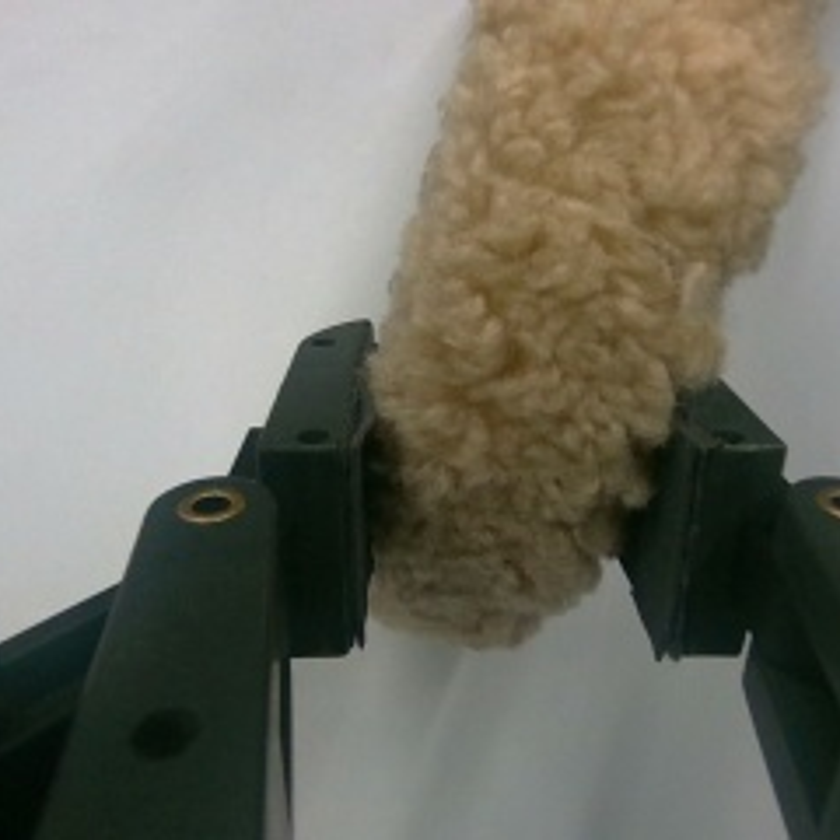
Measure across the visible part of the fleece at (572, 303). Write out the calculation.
Physical span ~ 4.1 cm
Endpoints: (403, 249), (723, 351)
Span in the image = sqrt((723 - 403)**2 + (351 - 249)**2) = 336 px
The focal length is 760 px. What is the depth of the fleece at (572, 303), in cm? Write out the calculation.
Distance from the camera = focal length * physical span / span in the image = 760 * 4.1 / 336 = 9.3 cm
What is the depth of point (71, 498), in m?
0.17
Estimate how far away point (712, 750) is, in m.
0.13
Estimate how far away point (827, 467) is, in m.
0.17
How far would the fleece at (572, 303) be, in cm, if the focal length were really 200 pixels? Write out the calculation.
Distance from the camera = focal length * physical span / span in the image = 200 * 4.1 / 336 = 2.4 cm
